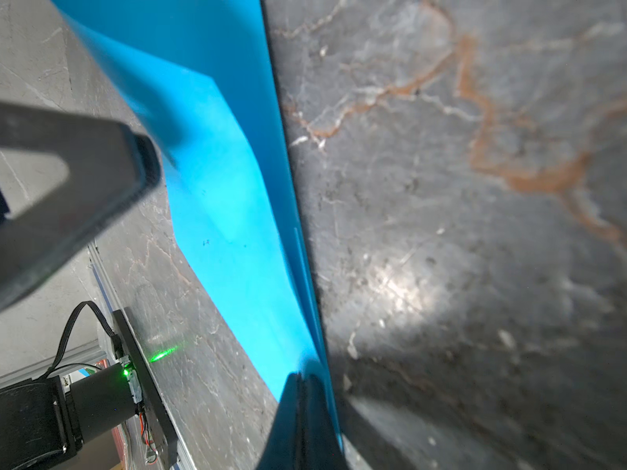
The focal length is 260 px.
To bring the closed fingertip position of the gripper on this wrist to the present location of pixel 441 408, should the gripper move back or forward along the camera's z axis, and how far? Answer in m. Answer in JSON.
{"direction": "back", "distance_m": 0.030}

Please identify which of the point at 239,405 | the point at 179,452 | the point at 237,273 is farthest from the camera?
the point at 179,452

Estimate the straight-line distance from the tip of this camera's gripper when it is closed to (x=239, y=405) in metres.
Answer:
0.072

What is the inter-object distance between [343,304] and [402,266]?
23 millimetres

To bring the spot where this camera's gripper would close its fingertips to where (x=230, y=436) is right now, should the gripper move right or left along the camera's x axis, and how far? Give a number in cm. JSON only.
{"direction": "left", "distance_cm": 4.7}

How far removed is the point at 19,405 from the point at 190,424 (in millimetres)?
178

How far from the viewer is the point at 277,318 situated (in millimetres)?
101

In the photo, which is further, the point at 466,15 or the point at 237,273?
the point at 237,273

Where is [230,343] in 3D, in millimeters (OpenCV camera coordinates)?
(-44, 54, 138)

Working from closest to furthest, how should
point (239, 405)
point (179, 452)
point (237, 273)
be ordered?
point (237, 273)
point (239, 405)
point (179, 452)

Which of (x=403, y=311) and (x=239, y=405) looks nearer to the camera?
(x=403, y=311)

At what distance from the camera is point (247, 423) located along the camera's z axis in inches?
5.55

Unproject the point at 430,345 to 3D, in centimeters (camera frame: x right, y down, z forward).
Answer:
(2.8, 2.5, 6.3)

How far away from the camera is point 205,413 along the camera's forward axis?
188mm

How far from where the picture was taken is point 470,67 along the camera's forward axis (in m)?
0.049

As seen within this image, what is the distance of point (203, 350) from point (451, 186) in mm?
170

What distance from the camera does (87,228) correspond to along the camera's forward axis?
0.065 m

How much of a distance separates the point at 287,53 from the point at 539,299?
0.269ft

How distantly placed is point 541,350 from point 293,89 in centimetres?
8.2

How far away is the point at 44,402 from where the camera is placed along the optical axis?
0.254m

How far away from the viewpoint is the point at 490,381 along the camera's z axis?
56 millimetres

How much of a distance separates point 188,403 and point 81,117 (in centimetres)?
21.9

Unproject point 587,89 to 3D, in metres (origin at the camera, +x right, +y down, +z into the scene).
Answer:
(0.040, -0.020, 0.040)

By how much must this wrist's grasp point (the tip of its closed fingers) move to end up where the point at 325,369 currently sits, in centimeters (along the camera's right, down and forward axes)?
(0.8, -0.9, -0.7)

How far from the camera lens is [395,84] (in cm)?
5.8

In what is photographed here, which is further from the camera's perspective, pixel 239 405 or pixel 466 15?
pixel 239 405

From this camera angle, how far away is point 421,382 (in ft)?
0.219
